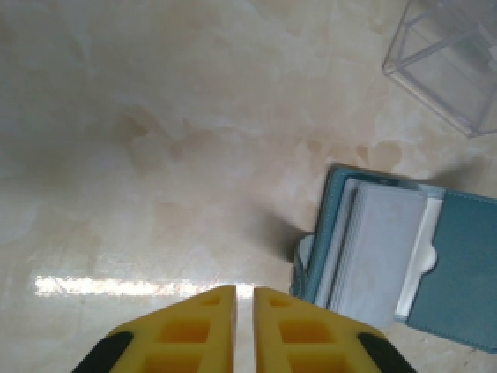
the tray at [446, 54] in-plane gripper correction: right by 13 cm and up by 6 cm
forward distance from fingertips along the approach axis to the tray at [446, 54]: 15 cm
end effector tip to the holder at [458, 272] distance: 19 cm
